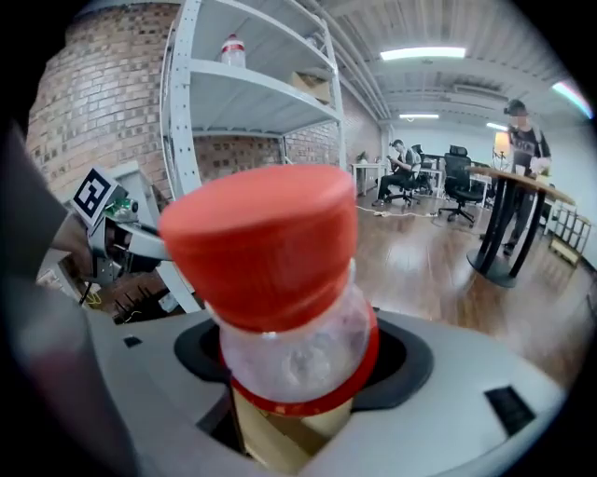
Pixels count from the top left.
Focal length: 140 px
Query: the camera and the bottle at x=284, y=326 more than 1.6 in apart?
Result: Yes.
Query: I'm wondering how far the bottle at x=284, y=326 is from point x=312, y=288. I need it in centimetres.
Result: About 2.5 cm apart.
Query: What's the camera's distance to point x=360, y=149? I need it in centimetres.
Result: 303.4 cm, roughly.
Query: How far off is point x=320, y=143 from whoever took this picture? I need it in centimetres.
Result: 176.1 cm or so.
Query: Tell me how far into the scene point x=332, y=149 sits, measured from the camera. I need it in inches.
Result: Around 80.1 in.
